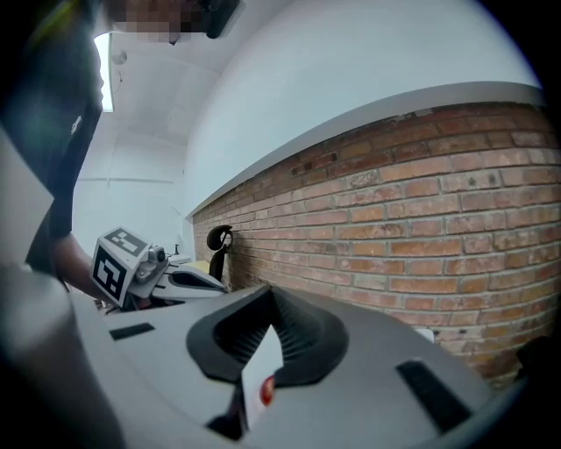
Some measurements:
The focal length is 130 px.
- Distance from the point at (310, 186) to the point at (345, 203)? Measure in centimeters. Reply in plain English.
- Close to 16.2 cm.
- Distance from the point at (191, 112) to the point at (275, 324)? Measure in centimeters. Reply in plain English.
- Close to 266.7 cm.
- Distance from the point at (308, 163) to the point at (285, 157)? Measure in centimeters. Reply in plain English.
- Close to 10.2 cm.
